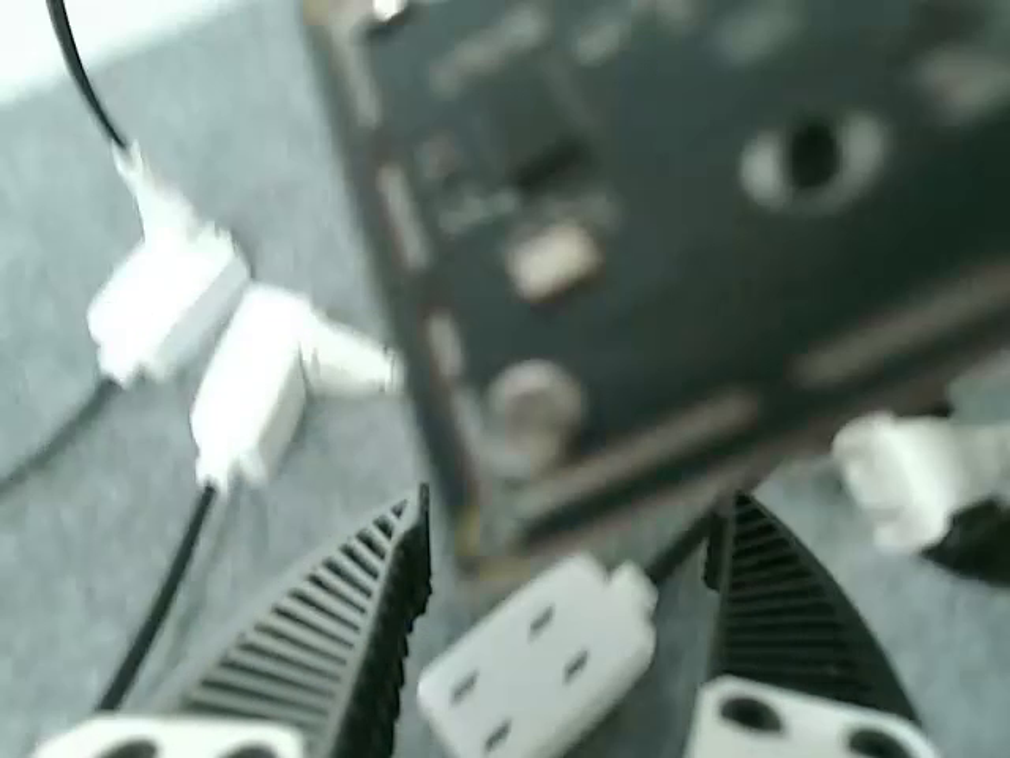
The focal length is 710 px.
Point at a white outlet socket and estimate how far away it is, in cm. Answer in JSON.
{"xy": [535, 660], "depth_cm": 15.8}
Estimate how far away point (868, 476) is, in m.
0.14
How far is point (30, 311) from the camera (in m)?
0.27
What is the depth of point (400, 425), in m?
0.22
